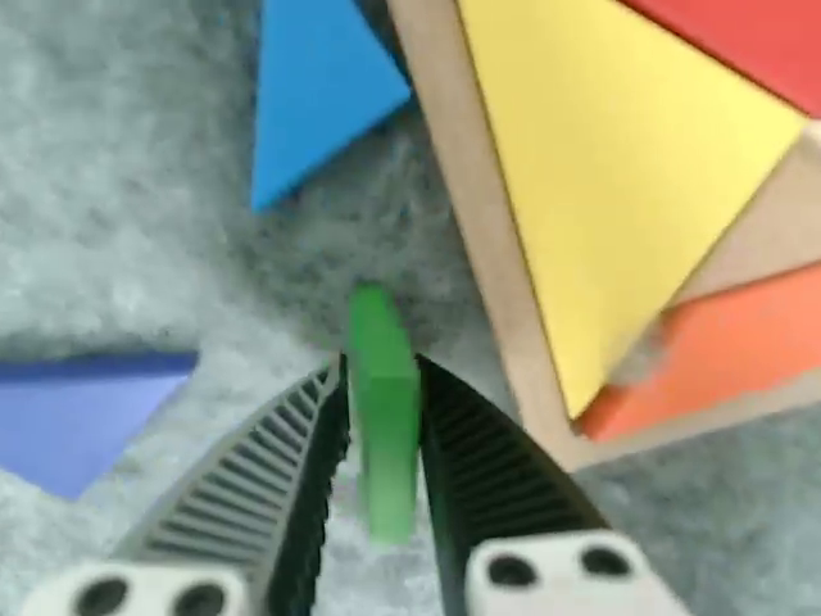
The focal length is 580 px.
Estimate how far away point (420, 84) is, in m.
0.093
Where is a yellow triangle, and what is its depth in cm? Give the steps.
Position in the image: (634, 144)
Endpoints: (513, 210), (798, 134)
Apparent size = sqrt((798 - 513)^2 + (210 - 134)^2) = 295 px
Physical size ≈ 5.0 cm
Depth = focal length * physical size / apparent size = 580 * 5.0 / 295 = 9.8 cm
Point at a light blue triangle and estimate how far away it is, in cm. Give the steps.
Position in the image: (331, 82)
Endpoints: (256, 102), (393, 111)
Apparent size = sqrt((393 - 256)^2 + (111 - 102)^2) = 137 px
Physical size ≈ 2.2 cm
Depth = focal length * physical size / apparent size = 580 * 2.2 / 137 = 9.3 cm
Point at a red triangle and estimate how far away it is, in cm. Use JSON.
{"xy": [767, 39], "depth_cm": 9.0}
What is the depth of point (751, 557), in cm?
16.0
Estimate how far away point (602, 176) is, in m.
0.101
